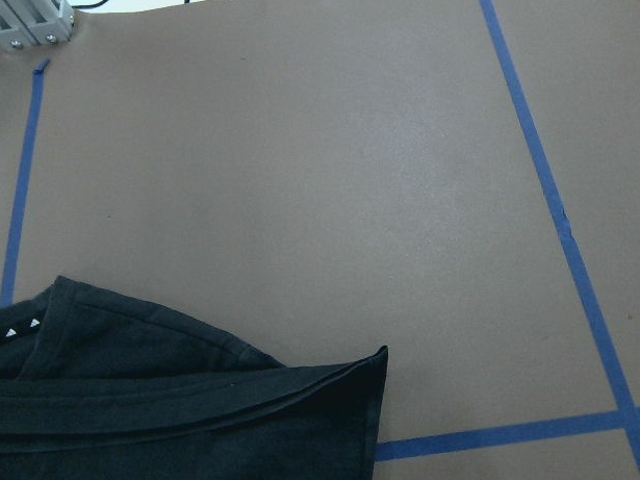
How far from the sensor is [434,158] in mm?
359

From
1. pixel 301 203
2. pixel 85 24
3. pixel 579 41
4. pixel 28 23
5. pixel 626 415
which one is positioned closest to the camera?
pixel 626 415

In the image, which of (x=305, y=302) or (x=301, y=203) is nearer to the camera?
(x=305, y=302)

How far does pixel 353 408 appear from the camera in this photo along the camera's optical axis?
29.4 centimetres

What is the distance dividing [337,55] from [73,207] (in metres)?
0.247

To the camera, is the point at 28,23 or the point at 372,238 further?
the point at 28,23

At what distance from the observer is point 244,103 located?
396mm

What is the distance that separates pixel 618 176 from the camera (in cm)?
33.8

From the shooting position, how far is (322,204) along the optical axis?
0.353m

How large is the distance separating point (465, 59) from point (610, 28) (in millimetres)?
121

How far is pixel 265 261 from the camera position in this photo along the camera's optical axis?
1.114ft

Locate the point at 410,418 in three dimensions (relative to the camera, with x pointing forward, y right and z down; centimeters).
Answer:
(29.1, 5.5, 10.7)

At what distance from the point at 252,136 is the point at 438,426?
0.815 feet

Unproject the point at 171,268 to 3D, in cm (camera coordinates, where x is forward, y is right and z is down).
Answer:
(34.5, -10.6, 2.0)

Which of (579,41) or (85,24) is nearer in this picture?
(579,41)

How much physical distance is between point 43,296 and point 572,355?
358mm

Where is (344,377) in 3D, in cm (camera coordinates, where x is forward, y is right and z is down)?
(30.0, 1.6, 8.5)

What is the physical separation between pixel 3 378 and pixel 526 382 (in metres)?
0.337

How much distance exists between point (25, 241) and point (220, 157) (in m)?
0.160

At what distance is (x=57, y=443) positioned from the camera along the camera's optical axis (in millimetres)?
302

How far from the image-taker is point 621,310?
302 millimetres

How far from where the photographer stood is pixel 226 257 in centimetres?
34.3

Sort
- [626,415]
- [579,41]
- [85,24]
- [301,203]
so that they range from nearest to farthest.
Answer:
[626,415]
[301,203]
[579,41]
[85,24]
